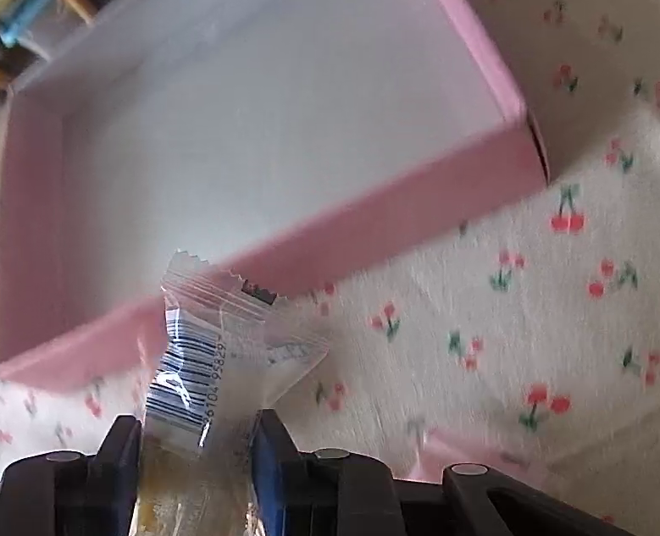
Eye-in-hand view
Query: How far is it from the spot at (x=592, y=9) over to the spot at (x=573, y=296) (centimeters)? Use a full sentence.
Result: A straight line from the spot at (x=592, y=9) to the spot at (x=573, y=296) would be 12.0 centimetres long.
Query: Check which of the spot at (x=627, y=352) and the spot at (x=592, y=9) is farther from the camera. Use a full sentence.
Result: Between the spot at (x=627, y=352) and the spot at (x=592, y=9), the object deeper in the scene is the spot at (x=592, y=9).
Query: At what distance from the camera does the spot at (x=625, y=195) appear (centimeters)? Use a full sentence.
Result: From the lens, the spot at (x=625, y=195) is about 20.1 centimetres away.
